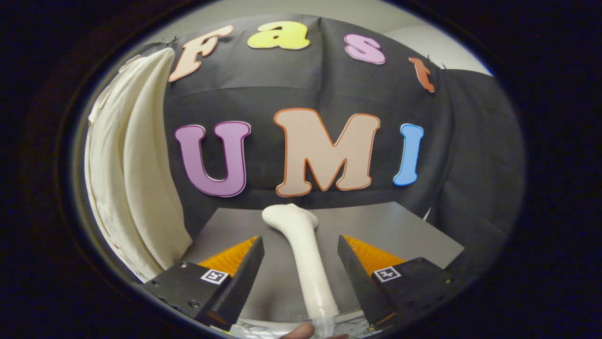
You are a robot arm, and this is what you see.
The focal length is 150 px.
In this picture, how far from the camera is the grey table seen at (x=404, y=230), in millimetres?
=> 277
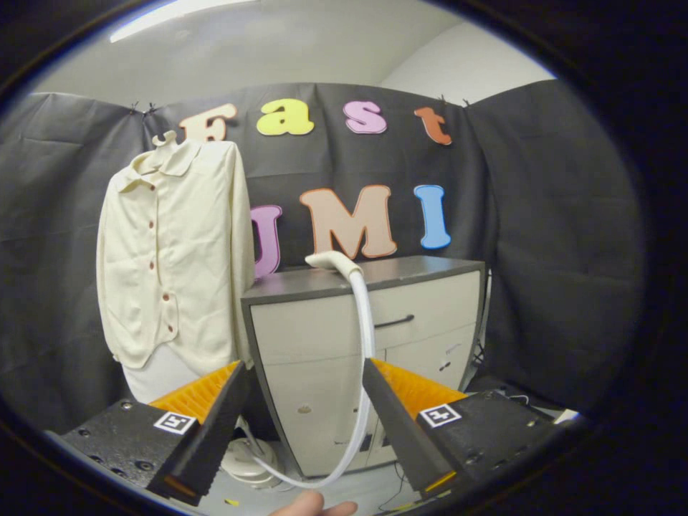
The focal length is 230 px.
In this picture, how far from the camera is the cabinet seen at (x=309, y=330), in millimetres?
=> 405
